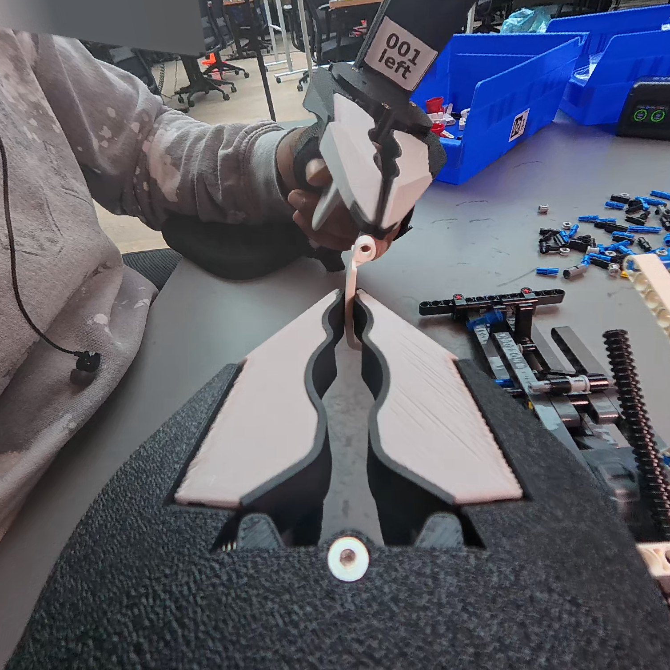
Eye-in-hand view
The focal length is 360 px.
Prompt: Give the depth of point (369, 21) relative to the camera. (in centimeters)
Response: 254.6 cm

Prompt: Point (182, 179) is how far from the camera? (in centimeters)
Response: 34.9 cm

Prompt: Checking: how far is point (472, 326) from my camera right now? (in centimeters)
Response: 23.8 cm

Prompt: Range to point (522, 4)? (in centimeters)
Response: 219.8 cm

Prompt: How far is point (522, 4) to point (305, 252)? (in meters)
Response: 3.036 m

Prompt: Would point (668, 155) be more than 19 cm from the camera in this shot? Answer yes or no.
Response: Yes

